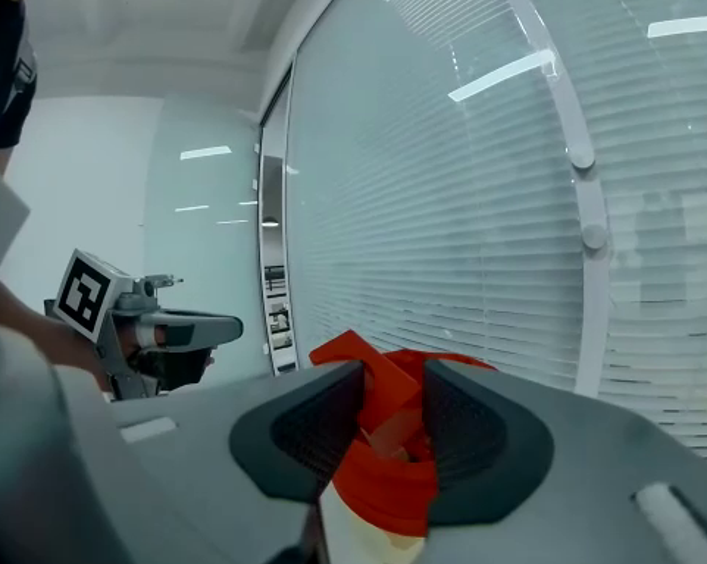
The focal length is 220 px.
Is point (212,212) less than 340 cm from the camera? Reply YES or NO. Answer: YES
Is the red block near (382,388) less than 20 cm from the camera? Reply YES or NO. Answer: YES
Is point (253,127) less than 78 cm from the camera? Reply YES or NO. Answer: NO
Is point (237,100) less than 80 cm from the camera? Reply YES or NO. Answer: NO
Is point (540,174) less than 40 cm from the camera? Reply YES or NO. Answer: YES
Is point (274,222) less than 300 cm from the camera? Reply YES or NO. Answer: YES
